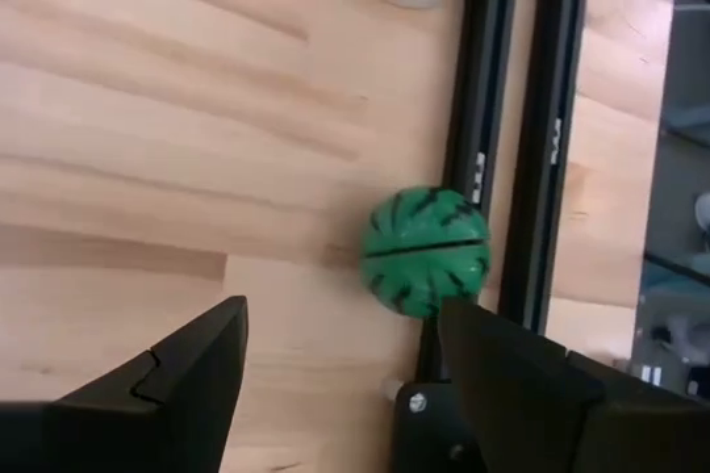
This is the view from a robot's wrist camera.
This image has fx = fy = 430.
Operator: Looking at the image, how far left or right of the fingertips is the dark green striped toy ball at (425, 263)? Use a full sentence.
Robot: Laterally, the dark green striped toy ball at (425, 263) lies away from the gripper tips by 4cm right.
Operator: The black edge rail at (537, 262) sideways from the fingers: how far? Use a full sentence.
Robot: The left/right displacement of the black edge rail at (537, 262) relative to the tool tip is 12cm right.
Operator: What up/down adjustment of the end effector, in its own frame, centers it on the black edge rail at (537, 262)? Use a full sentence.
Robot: The up/down offset of the black edge rail at (537, 262) from the tool axis, in the end effector's frame, is 4cm down.
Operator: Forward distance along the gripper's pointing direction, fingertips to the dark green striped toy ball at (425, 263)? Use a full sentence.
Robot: Ignoring sideways offset, the dark green striped toy ball at (425, 263) is ahead of the fingertips along the approach axis by 7cm.
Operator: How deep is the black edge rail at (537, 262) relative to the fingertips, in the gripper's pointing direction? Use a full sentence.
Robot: Along the tool axis, the black edge rail at (537, 262) sits beyond the tool tip by 13cm.
